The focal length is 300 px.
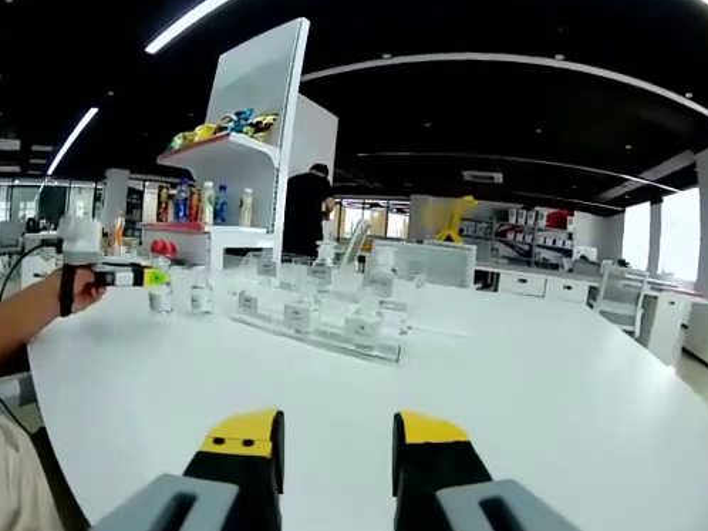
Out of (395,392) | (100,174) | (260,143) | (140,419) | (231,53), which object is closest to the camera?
(140,419)

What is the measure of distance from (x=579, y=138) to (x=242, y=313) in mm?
4637

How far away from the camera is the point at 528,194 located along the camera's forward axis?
498.4cm

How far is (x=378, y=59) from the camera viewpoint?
2570mm

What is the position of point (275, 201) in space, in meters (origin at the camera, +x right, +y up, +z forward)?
(-0.351, 0.287, 1.293)

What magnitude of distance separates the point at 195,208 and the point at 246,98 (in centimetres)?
65.7

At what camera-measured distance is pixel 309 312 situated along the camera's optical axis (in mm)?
469

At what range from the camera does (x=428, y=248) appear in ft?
4.199

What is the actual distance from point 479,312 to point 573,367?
38.4 centimetres

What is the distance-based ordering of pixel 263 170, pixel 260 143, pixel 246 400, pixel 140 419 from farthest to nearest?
pixel 263 170 > pixel 260 143 > pixel 246 400 > pixel 140 419

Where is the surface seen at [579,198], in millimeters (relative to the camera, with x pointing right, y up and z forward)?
(4420, 1309, 4577)

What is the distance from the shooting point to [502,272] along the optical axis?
2249mm

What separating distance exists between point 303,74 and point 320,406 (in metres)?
3.625

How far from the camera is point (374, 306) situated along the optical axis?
0.449 meters

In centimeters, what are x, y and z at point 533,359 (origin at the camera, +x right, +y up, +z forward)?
(31.1, -16.0, 43.5)

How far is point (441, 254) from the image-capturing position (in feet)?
4.118

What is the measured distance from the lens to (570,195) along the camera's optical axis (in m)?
4.652

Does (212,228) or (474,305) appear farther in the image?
(212,228)

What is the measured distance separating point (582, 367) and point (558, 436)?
242 millimetres

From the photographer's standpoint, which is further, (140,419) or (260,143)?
(260,143)

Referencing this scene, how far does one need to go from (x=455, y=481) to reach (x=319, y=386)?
0.949 feet

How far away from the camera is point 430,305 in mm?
821

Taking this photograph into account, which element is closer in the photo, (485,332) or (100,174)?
(485,332)
